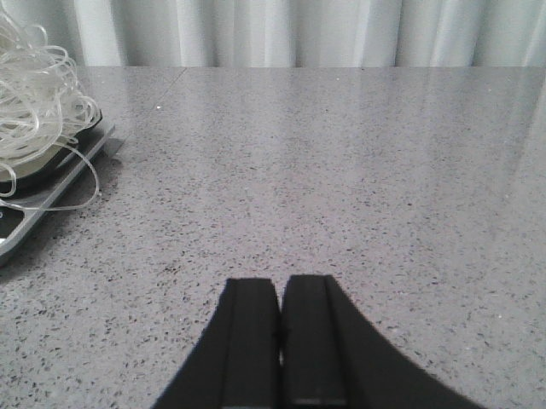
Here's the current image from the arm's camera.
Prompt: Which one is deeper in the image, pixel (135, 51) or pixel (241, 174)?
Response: pixel (135, 51)

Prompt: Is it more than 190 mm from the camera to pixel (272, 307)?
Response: no

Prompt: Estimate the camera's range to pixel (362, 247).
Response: 254 mm

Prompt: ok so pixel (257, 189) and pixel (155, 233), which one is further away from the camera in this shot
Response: pixel (257, 189)

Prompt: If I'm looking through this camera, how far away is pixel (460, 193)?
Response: 310 mm

